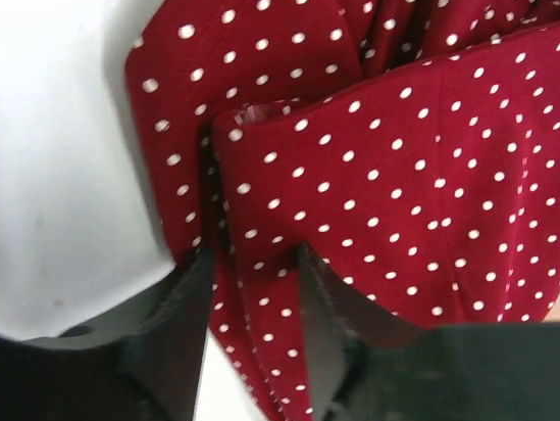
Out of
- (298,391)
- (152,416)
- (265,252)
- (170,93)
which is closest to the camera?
(152,416)

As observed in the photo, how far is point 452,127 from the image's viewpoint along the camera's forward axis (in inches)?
5.38

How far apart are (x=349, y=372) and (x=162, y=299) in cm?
5.4

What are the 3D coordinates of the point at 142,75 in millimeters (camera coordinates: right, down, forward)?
(-38, -37, 109)

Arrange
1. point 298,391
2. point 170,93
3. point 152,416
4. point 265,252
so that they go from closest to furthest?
point 152,416, point 170,93, point 265,252, point 298,391

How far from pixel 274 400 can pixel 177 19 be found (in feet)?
0.533

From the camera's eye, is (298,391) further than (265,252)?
Yes

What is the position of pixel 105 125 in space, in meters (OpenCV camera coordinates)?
(-0.051, -0.025, 0.116)

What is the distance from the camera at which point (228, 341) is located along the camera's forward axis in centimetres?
16.6

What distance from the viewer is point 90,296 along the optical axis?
5.34 inches

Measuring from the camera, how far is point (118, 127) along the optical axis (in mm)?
118

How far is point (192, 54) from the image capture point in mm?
110

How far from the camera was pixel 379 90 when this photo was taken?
121mm

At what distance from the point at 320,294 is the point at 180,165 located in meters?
0.059

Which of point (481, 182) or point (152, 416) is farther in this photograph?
point (481, 182)

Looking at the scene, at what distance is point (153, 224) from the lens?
140 millimetres

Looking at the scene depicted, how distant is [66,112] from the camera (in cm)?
10.8

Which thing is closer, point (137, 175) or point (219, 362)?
point (137, 175)

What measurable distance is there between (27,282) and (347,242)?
10.5 centimetres

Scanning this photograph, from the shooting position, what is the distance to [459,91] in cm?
13.1

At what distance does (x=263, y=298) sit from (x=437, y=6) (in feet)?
0.377

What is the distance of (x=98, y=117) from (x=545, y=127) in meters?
0.160

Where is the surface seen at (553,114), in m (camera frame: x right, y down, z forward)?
(0.104, -0.036, 0.154)
